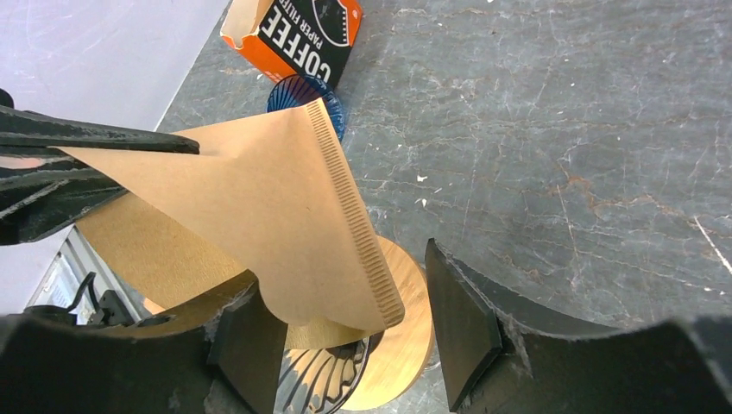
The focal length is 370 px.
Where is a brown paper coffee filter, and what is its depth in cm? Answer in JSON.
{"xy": [262, 198], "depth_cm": 13.8}
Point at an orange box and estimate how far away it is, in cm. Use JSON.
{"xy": [293, 34], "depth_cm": 38.3}
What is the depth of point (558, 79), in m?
0.330
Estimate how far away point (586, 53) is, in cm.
32.3
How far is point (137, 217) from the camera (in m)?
0.146
